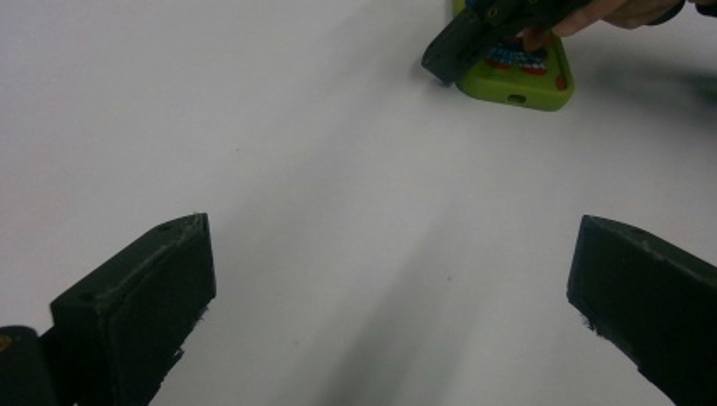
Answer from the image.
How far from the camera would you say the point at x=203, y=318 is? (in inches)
The point at x=203, y=318 sits about 5.8 inches away.

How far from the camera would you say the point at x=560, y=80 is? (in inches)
The point at x=560, y=80 sits about 9.4 inches away.

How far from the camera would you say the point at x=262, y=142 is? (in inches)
The point at x=262, y=142 sits about 7.9 inches away.

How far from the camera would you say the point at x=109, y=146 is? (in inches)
The point at x=109, y=146 sits about 7.4 inches away.

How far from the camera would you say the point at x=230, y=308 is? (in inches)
The point at x=230, y=308 sits about 6.0 inches away.

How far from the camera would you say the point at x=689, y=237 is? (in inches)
The point at x=689, y=237 sits about 7.8 inches away.

